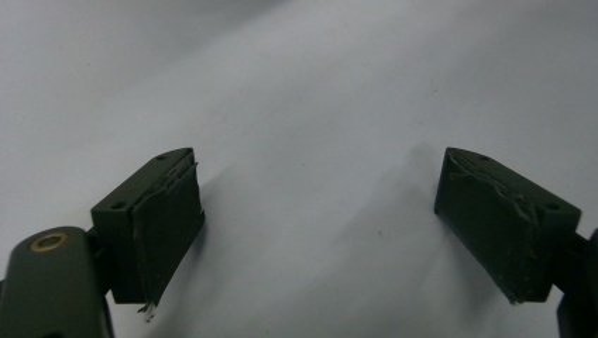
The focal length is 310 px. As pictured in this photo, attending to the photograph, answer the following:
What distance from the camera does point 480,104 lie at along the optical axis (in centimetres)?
12.4

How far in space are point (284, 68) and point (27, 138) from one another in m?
0.103

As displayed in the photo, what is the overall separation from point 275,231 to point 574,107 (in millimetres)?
130

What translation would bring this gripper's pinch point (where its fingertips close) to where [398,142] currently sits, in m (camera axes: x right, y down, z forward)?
(0.028, -0.012, 0.004)

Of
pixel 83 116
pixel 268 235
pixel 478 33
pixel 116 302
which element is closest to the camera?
pixel 116 302

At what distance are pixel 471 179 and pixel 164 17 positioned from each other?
14.8cm

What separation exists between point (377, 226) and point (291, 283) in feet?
0.110

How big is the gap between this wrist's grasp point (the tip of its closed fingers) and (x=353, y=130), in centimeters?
2.1

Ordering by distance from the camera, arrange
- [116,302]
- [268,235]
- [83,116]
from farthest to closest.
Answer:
[83,116]
[268,235]
[116,302]

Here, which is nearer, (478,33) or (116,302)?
(116,302)

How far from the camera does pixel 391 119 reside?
0.394ft

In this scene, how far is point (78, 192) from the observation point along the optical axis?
10.6 cm

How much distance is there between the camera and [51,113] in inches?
4.74

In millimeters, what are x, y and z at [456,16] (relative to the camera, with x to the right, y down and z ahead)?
(76, -74, 146)

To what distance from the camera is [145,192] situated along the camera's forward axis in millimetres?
68

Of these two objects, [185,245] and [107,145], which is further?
[107,145]

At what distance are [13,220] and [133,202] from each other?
2.83 inches

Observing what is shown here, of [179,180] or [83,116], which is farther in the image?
[83,116]

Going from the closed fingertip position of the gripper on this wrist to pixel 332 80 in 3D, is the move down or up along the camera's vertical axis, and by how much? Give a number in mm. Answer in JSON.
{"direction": "up", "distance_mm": 39}

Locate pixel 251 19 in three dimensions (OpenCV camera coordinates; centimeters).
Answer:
(-2.2, -7.1, 14.4)

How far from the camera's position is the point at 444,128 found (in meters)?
0.118

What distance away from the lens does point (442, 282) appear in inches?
3.69

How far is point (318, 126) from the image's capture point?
119 mm

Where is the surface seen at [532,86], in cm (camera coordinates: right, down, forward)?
(9.8, -3.5, 12.8)

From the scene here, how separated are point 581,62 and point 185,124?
0.171m

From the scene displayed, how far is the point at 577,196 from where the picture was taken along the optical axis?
0.106 metres

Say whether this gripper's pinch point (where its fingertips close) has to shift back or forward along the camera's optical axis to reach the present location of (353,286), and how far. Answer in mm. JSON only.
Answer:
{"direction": "back", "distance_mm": 18}
